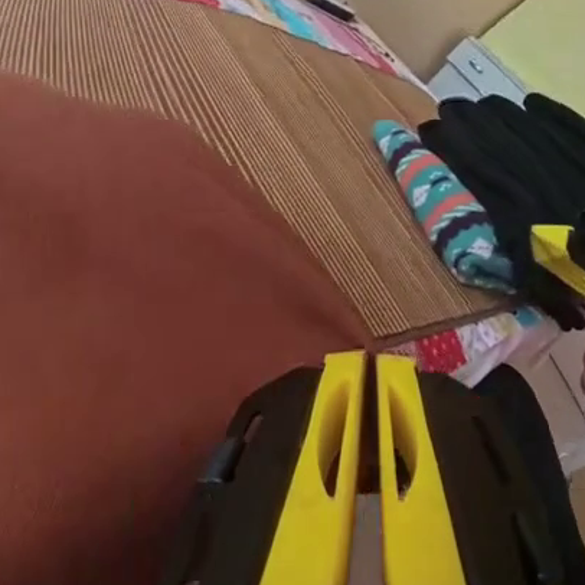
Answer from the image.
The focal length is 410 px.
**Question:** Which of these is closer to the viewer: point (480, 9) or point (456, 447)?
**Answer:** point (456, 447)

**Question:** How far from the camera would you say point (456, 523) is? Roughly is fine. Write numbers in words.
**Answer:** sixty-three millimetres

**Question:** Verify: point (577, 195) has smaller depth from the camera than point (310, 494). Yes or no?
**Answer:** no

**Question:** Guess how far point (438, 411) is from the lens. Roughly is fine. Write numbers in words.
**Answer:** ninety-two millimetres

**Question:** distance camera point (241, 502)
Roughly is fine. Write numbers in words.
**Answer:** seventy-four millimetres

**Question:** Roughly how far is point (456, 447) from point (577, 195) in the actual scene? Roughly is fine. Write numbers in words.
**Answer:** five hundred seventy-five millimetres

